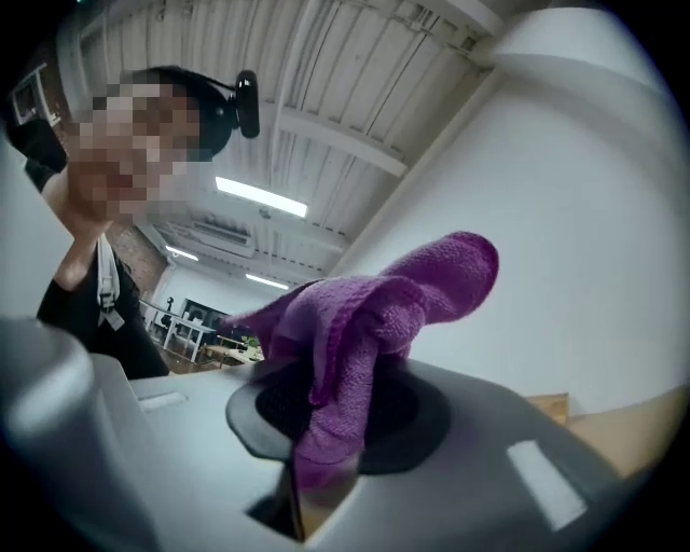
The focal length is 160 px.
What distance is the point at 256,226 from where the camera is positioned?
283.3 centimetres

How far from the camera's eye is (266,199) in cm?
156.7

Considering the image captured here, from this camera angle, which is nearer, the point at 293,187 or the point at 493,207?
the point at 493,207

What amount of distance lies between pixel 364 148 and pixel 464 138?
0.809m

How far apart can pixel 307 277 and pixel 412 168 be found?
3.191 m

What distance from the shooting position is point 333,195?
2.053 m

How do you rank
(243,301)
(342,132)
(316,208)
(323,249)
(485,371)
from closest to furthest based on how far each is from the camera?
(485,371) < (342,132) < (316,208) < (323,249) < (243,301)

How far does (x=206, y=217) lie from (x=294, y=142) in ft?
8.644

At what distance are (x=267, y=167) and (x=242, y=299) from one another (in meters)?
3.314

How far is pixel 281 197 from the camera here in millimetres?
1530

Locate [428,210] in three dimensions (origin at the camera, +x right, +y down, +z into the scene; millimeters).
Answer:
(634, -457, 1123)

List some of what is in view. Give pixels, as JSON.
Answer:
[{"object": "cloth", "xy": [367, 318]}]

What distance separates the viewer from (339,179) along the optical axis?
1.829 meters

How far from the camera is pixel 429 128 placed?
3.502ft

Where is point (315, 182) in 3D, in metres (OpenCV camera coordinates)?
(-0.371, -1.117, 1.911)

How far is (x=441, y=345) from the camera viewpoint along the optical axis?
2.540ft

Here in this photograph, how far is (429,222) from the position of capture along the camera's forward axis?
1094 millimetres

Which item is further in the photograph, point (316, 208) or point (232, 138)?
point (316, 208)
